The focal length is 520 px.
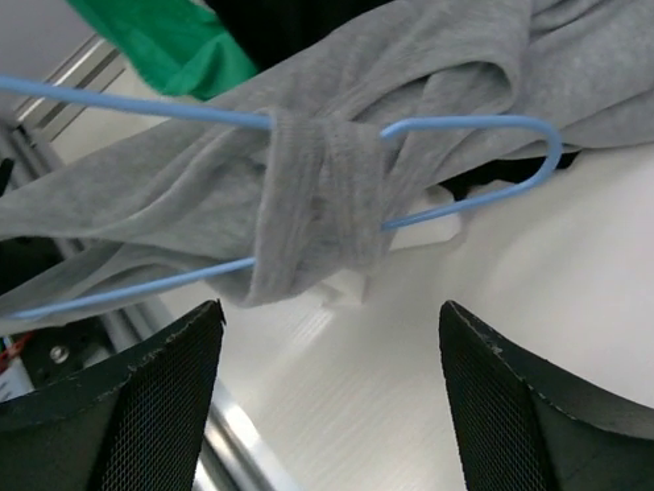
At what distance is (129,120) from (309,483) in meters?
0.40

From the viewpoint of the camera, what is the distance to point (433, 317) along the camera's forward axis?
33.1 centimetres

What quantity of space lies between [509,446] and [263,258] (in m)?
0.14

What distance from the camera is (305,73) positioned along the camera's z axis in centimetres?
24.4

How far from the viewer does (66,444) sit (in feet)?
0.21

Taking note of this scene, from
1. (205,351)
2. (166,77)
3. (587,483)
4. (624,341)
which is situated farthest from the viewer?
(166,77)

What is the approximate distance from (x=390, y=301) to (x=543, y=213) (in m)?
0.12

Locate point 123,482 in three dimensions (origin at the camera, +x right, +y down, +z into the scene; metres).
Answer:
(-0.032, 0.038, 0.082)

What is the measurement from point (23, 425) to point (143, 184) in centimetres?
17.3

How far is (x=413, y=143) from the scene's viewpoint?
0.23 m

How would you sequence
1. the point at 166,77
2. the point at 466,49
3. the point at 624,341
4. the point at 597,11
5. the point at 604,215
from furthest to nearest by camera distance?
the point at 166,77, the point at 604,215, the point at 624,341, the point at 597,11, the point at 466,49

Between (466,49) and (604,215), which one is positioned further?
(604,215)

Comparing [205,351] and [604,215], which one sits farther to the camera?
[604,215]

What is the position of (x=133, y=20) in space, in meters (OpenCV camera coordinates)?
(-0.143, -0.166, 0.381)

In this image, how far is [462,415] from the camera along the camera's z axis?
0.399 ft

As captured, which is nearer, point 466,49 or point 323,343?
point 466,49

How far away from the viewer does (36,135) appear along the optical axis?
0.57 meters

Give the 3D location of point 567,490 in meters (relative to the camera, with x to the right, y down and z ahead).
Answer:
(0.032, 0.032, 0.067)

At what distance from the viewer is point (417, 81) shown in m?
0.24

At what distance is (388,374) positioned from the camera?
1.070 ft

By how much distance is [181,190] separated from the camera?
0.707 ft

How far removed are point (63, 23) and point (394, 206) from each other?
0.58 m

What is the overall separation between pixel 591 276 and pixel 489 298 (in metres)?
0.06
